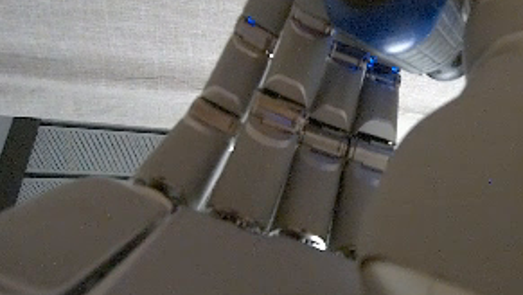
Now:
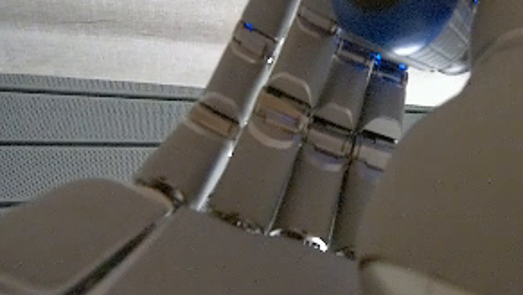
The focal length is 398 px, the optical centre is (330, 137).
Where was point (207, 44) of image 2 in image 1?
hidden
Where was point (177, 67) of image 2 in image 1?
hidden
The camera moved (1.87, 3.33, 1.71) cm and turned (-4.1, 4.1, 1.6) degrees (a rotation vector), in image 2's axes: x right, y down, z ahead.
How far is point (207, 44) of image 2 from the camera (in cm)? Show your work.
Same point in image 1: hidden, so can't triangulate
Estimated depth ~ 66.4 cm
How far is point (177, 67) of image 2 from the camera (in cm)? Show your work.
Same point in image 1: hidden, so can't triangulate
Estimated depth ~ 69.1 cm
